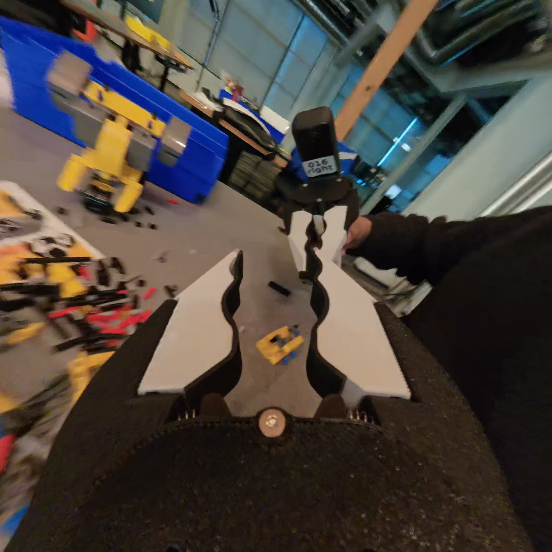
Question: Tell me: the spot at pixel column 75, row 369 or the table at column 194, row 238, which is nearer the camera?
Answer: spot at pixel column 75, row 369

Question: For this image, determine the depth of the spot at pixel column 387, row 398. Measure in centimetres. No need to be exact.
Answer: 6

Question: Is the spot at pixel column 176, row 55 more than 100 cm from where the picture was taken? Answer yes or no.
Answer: Yes

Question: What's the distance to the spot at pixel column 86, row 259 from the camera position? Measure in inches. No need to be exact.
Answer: 9

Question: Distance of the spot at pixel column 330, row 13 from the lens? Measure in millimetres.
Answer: 4347

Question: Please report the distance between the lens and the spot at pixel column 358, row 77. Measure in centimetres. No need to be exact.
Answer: 487

